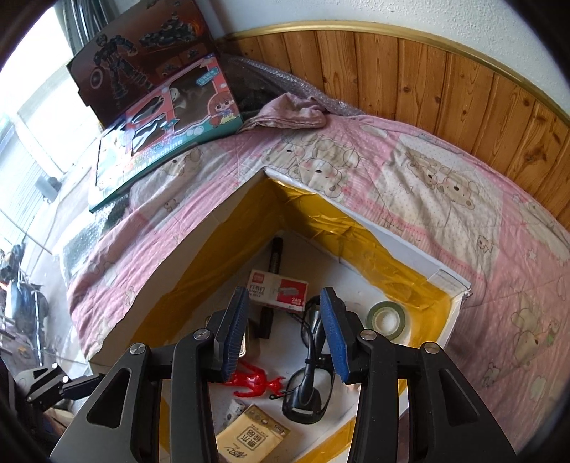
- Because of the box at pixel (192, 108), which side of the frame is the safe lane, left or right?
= right
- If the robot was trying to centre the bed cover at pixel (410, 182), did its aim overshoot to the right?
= no
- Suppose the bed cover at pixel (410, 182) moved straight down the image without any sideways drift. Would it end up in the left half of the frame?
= no
